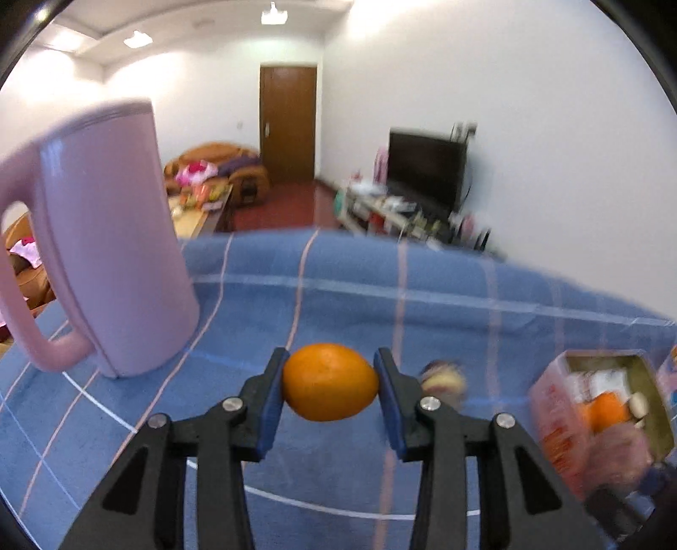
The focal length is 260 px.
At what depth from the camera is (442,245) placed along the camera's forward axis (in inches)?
46.36

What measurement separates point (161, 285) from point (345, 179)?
3224mm

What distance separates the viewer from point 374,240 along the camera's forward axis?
255 millimetres

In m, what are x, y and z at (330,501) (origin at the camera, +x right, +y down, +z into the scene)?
(-0.003, 0.129, 0.106)

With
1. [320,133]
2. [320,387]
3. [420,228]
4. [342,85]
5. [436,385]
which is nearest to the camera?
[320,387]

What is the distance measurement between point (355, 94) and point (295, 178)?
6.193ft

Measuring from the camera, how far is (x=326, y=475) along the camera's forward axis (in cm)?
12.1

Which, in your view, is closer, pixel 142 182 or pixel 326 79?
pixel 142 182

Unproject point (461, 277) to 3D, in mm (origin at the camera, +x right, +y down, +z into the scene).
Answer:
(114, 1, 222)

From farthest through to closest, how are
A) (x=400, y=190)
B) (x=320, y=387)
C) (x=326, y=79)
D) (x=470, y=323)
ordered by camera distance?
(x=326, y=79), (x=400, y=190), (x=470, y=323), (x=320, y=387)

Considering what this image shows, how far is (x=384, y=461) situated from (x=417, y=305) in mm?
130

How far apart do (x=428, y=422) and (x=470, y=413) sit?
133 mm

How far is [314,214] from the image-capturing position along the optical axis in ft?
9.45

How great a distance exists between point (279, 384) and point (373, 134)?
8.802ft

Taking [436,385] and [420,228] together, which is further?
[420,228]

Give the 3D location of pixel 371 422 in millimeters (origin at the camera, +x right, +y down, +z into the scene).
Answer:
(23, 101, 156)

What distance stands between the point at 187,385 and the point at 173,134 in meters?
4.20

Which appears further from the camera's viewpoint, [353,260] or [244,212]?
[244,212]

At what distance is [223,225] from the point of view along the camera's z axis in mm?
1610

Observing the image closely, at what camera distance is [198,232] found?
124.3 centimetres

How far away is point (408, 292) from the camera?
0.720 ft

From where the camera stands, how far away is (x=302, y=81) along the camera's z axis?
3.25 meters

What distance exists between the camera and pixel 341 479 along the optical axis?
4.70 inches
